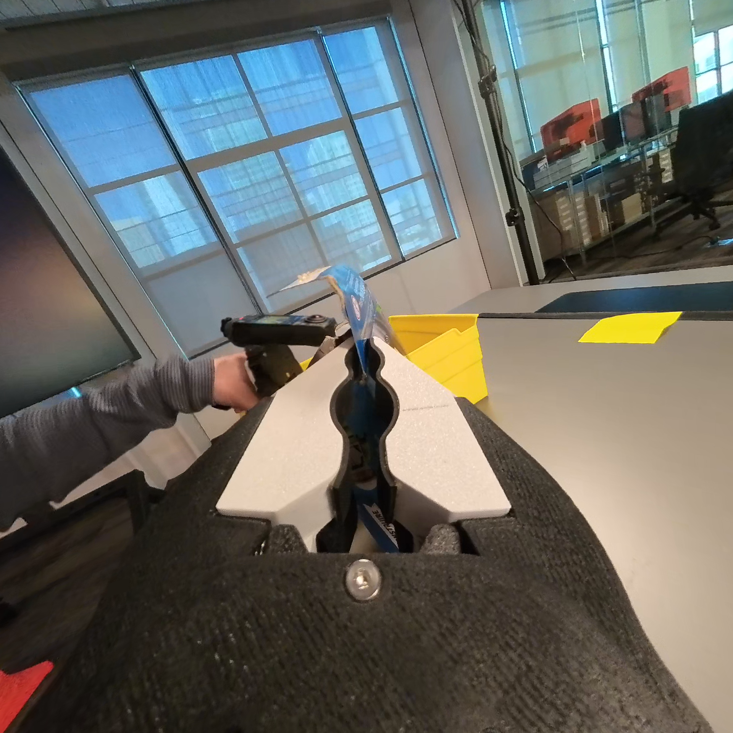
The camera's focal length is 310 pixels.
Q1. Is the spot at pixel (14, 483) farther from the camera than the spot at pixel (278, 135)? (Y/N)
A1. N

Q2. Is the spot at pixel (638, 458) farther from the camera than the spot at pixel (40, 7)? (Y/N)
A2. N

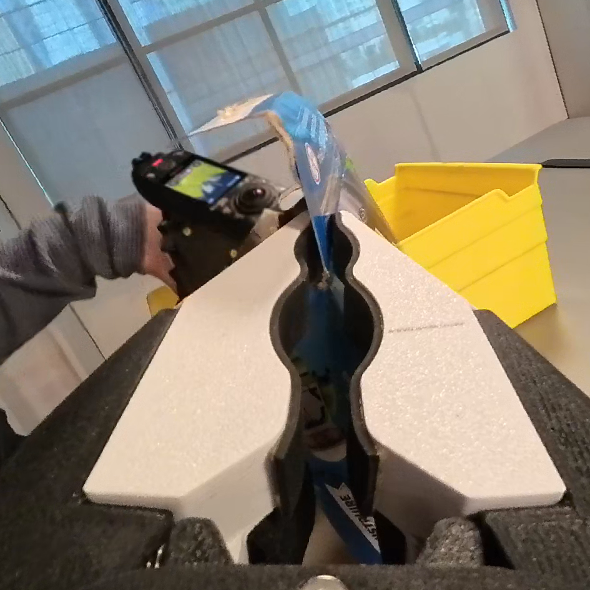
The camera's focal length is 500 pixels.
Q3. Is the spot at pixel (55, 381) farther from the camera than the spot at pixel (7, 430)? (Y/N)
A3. Y

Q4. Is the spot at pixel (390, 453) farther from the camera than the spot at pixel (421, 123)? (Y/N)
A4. N

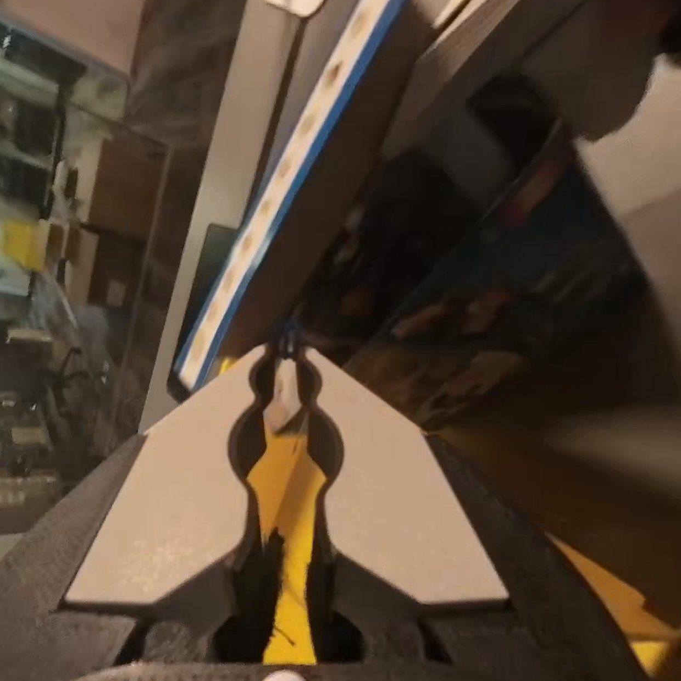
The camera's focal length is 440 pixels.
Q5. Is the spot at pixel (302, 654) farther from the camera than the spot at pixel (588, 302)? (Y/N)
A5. Y

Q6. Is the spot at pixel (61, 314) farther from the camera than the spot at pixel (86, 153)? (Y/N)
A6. Y

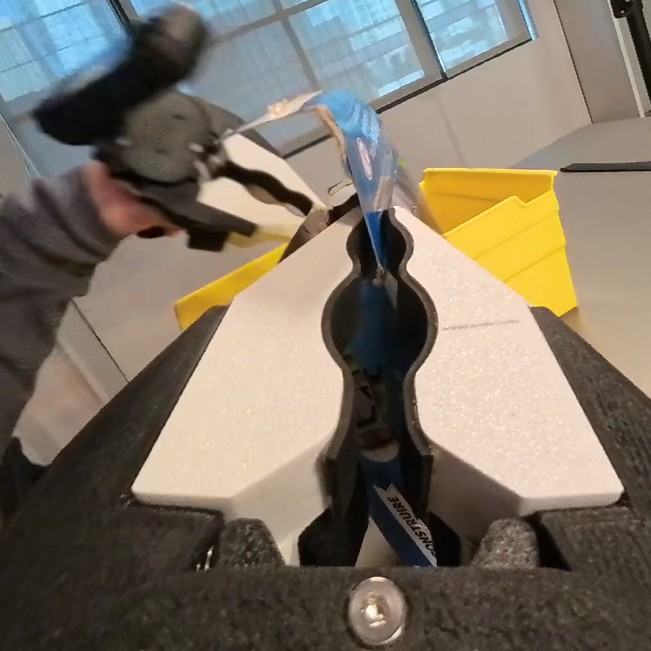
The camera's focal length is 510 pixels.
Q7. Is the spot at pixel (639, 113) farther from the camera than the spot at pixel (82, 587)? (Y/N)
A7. Y

